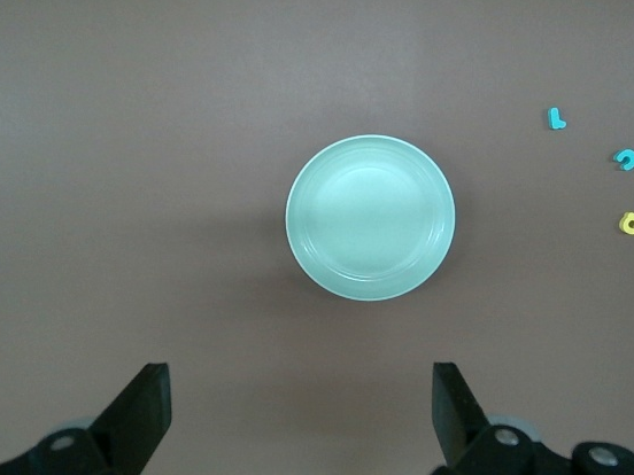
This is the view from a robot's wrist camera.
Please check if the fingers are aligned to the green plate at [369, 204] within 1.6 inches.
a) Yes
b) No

b

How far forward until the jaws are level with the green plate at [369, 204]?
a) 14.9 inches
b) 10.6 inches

a

